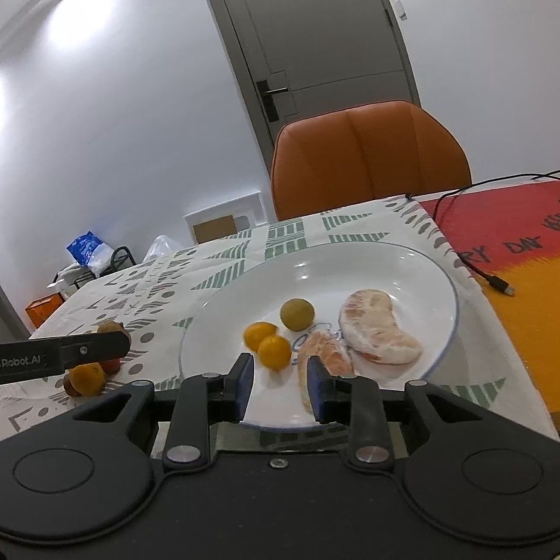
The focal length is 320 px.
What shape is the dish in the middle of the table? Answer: It is round, with a low curved rim.
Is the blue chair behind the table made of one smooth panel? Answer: The chair behind the table is orange-brown rather than blue, and its back has visible seams.
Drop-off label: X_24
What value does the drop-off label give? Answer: X_24
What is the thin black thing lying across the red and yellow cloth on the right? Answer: It is a cable with a plug on its end.
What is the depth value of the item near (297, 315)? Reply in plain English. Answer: 10.3 in, roughly.
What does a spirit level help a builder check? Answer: It shows whether a surface is level or upright.
